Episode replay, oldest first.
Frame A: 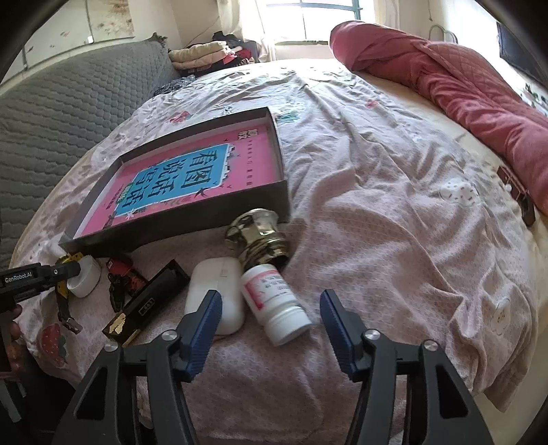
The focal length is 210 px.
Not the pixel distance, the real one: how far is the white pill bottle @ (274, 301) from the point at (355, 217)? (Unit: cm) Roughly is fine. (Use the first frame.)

They're about 9 centimetres apart.

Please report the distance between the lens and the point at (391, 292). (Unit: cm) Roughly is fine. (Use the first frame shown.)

Close to 11 centimetres.

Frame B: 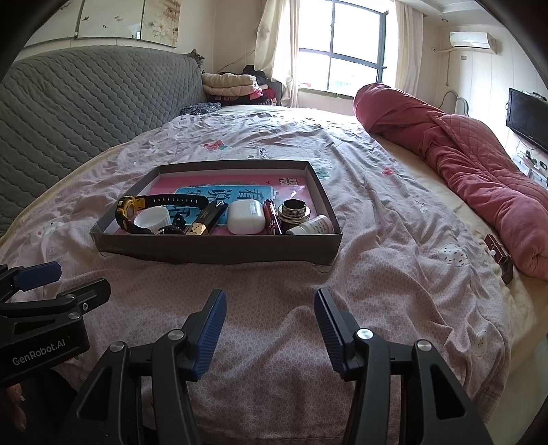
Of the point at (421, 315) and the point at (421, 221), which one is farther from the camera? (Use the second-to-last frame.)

The point at (421, 221), it's more distant.

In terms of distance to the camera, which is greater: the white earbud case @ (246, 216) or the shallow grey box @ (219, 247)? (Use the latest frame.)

The white earbud case is further away.

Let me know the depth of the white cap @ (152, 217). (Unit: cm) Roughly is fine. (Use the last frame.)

Looks like 24 centimetres.

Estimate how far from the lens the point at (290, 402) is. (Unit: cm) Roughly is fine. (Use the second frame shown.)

Its depth is about 12 centimetres.

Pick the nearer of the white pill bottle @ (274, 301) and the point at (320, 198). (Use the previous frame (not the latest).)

The white pill bottle @ (274, 301), by the look of it.

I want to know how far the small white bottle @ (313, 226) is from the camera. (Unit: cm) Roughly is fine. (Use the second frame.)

It's about 21 centimetres away.

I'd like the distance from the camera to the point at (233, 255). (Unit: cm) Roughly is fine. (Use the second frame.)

The depth is 20 centimetres.

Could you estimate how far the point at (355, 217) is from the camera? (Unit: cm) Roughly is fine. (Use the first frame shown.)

Close to 15 centimetres.

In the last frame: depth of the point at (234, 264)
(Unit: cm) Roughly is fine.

I'd say 21 centimetres.

